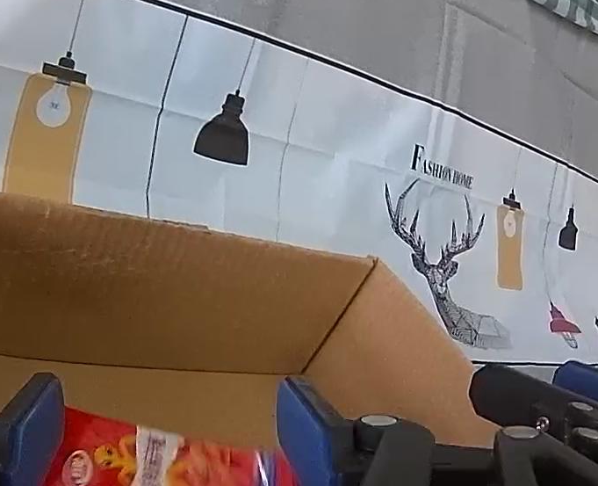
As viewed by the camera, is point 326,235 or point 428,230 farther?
point 428,230

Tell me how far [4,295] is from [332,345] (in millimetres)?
228

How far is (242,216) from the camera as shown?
0.627 metres

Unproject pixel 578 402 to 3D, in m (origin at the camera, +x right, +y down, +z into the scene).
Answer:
(0.093, 0.051, 0.197)

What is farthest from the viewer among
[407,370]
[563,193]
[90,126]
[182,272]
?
[563,193]

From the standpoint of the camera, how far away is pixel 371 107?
0.699 meters

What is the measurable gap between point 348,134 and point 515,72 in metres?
0.305

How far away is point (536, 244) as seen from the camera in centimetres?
91.2

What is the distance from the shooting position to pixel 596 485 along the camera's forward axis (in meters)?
0.080

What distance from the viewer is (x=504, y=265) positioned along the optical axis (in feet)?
2.807

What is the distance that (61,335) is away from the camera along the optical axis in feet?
1.147

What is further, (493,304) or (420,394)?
(493,304)

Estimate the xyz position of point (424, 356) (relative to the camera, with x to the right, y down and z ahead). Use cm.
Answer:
(7.8, 6.8, 39.3)

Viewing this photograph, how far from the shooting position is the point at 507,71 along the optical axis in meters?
0.822

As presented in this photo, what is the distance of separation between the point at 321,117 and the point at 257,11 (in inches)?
5.11

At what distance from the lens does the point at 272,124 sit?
2.091ft

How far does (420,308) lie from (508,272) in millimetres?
504

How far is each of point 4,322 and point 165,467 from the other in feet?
0.387

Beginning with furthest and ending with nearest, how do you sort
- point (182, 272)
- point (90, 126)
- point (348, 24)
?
1. point (348, 24)
2. point (90, 126)
3. point (182, 272)

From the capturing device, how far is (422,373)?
39.1 cm

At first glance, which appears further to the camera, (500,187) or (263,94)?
(500,187)

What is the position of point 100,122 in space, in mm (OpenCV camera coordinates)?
(-168, -104, 537)

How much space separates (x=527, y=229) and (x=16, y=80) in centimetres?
70.1
